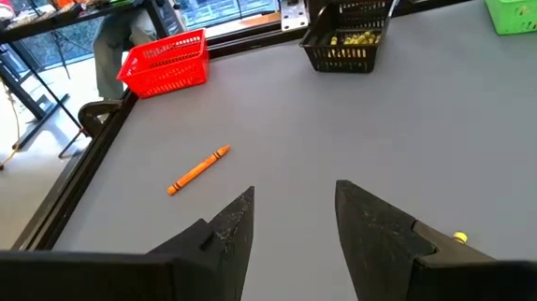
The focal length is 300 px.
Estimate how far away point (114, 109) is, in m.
0.500
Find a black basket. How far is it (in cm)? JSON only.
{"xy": [352, 17], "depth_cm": 53.0}
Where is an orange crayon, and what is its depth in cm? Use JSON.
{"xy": [223, 150], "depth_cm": 37.6}
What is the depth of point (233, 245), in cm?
7.2
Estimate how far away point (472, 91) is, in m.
0.354
